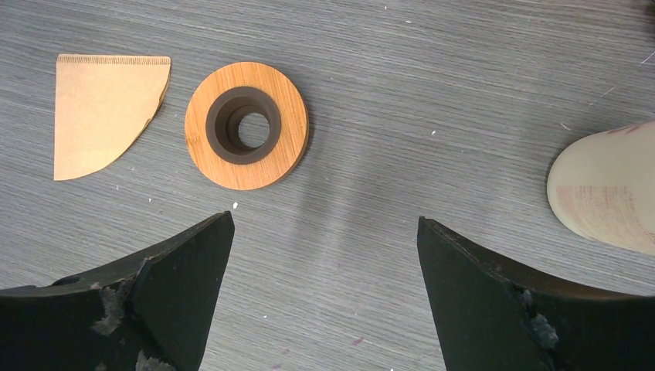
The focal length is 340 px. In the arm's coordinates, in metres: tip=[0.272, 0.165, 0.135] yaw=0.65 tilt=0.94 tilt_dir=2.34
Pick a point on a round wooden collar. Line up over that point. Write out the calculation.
Round wooden collar: pixel (246, 89)
Going straight down, the gripper lands at: (350, 214)
Error right in the image ~ -0.077 m
Error up in the image ~ 0.097 m
Image right, in the arm's axes = (cos(yaw), sin(yaw)) = (cos(0.65), sin(0.65)) = (0.796, 0.605)
Image up, in the arm's axes = (-sin(yaw), cos(yaw)) = (-0.605, 0.796)
Move = error right * image right + error up * image up = -0.077 * (0.796, 0.605) + 0.097 * (-0.605, 0.796) = (-0.120, 0.031) m
Target = tip + move = (0.272, 0.165) + (-0.120, 0.031) = (0.152, 0.196) m
Distance to move = sqrt((-0.120)**2 + 0.031**2) = 0.124 m
Already lined up (within 0.02 m)? 0.124 >= 0.02, so no
